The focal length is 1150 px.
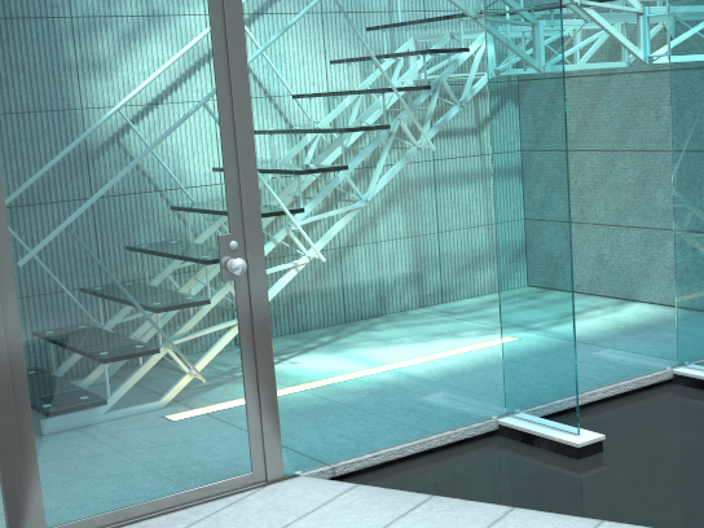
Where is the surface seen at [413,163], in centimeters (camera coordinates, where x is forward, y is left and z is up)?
(386, -21, 34)

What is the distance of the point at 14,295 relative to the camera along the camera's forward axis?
3.16 m

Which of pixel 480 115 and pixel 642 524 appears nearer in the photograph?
pixel 642 524

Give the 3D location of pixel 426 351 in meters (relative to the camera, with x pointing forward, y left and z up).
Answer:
(3.95, -0.26, -0.30)

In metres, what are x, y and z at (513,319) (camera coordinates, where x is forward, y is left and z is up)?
(4.06, -0.58, -0.20)

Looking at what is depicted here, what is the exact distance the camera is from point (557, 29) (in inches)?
145

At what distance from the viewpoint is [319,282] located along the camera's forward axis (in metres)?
3.69

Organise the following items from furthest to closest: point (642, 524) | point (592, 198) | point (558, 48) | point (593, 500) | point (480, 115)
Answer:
point (592, 198)
point (480, 115)
point (558, 48)
point (593, 500)
point (642, 524)

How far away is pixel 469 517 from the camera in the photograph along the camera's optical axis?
3.21 m

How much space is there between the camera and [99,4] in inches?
127

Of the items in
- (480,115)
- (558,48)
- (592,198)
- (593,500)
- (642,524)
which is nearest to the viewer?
(642,524)

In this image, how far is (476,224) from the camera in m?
4.03

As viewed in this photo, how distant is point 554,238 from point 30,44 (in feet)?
5.78

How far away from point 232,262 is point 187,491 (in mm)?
709

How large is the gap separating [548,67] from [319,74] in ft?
2.47

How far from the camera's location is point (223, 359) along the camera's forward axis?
3.53 metres

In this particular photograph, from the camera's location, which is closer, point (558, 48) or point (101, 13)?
point (101, 13)

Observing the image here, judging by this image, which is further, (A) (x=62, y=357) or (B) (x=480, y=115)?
(B) (x=480, y=115)

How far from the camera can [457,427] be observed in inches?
160

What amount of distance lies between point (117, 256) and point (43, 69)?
21.8 inches

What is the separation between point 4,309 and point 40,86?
0.61m

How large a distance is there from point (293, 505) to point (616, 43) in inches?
85.0

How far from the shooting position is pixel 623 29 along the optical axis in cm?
435
